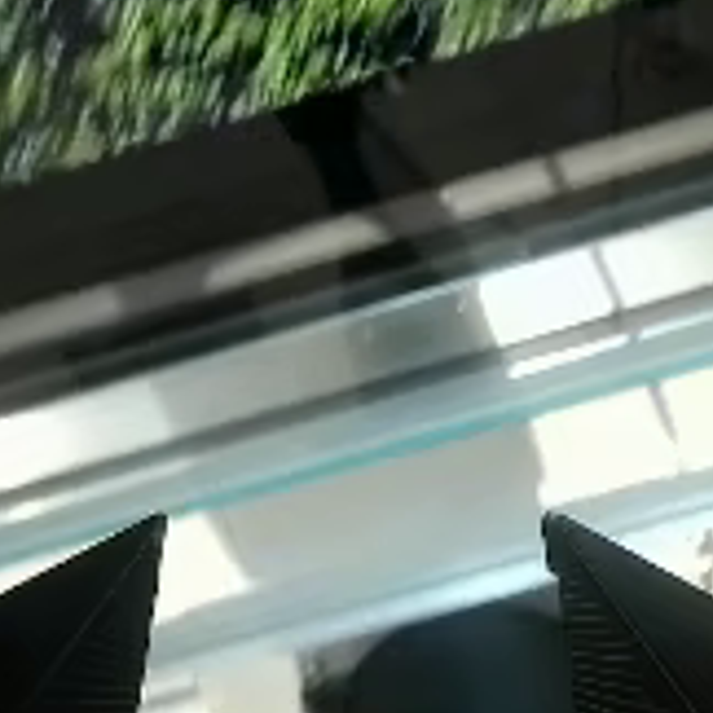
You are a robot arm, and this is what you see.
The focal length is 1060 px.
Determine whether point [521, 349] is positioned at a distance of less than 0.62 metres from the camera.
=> yes
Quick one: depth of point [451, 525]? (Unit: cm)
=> I'd estimate 38.5 centimetres.
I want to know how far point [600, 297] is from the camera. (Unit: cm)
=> Depth: 34.6 centimetres.
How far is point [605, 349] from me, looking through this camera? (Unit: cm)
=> Estimated at 35.3 centimetres.
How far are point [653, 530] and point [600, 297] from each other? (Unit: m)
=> 0.099 metres or so.
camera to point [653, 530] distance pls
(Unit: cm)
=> Around 39.0 centimetres.
